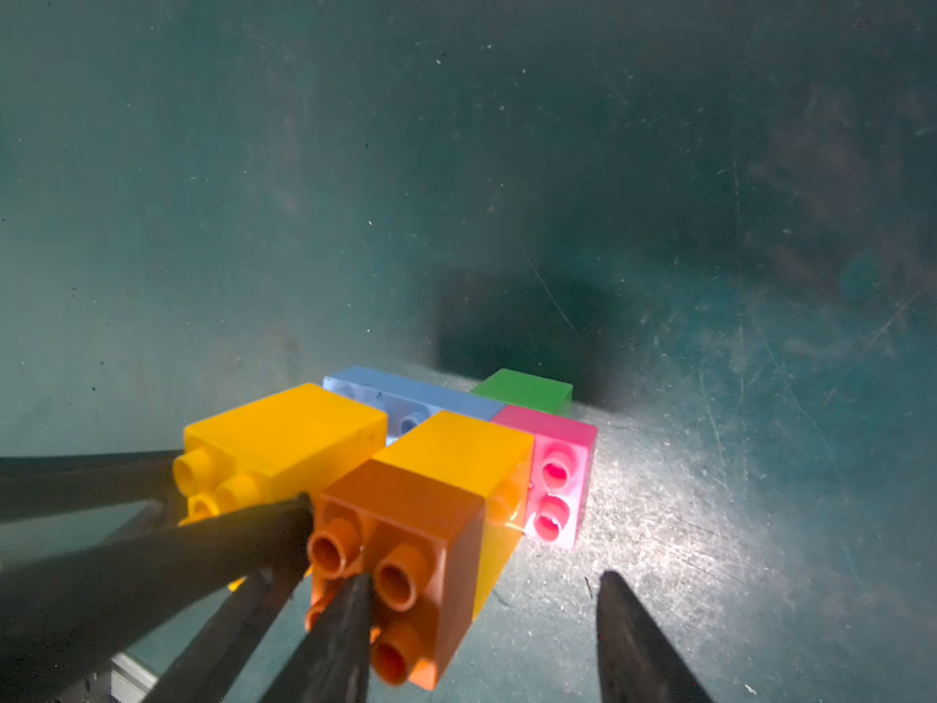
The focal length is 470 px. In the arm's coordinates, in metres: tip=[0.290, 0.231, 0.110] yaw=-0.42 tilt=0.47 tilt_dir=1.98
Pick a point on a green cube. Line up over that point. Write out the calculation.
Green cube: pixel (511, 386)
Spot straight below the gripper: (473, 605)
Gap right in the image ~ -0.015 m (measured parallel to the ground, though from here the point appears right of the landing spot)
Gap up in the image ~ 0.023 m
Image right, in the arm's axes = (cos(yaw), sin(yaw)) = (cos(-0.42), sin(-0.42)) = (0.913, -0.408)
Image up, in the arm's axes = (-sin(yaw), cos(yaw)) = (0.408, 0.913)
Move = gap right * image right + gap up * image up = -0.015 * (0.913, -0.408) + 0.023 * (0.408, 0.913) = (-0.004, 0.027) m
Goal = tip + move = (0.290, 0.231) + (-0.004, 0.027) = (0.286, 0.258) m
Distance to move = sqrt((-0.004)**2 + 0.027**2) = 0.027 m
Lined up to begin with (within 0.02 m)? 0.027 >= 0.02, so no
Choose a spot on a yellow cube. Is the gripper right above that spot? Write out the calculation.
Yellow cube: pixel (265, 453)
Spot straight below the gripper: (473, 605)
Gap right in the image ~ -0.045 m
Gap up in the image ~ 0.026 m
Image right, in the arm's axes = (cos(yaw), sin(yaw)) = (cos(-0.42), sin(-0.42)) = (0.913, -0.408)
Image up, in the arm's axes = (-sin(yaw), cos(yaw)) = (0.408, 0.913)
Move = gap right * image right + gap up * image up = -0.045 * (0.913, -0.408) + 0.026 * (0.408, 0.913) = (-0.030, 0.042) m
Goal = tip + move = (0.290, 0.231) + (-0.030, 0.042) = (0.260, 0.273) m
Distance to move = sqrt((-0.030)**2 + 0.042**2) = 0.052 m
Lined up (within 0.02 m)? 0.052 >= 0.02, so no
